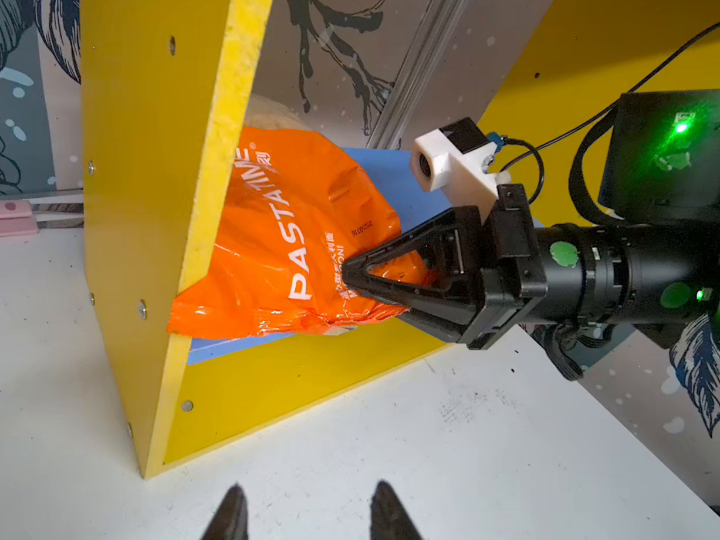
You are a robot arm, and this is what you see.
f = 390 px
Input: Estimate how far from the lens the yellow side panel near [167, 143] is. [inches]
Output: around 5.7 in
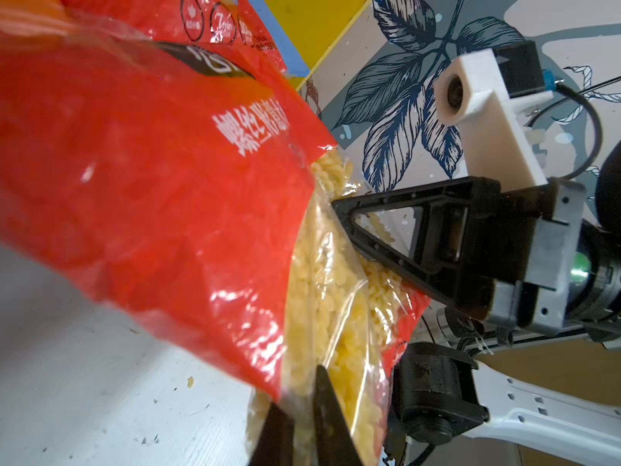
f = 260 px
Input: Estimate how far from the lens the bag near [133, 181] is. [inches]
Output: around 2.3 in
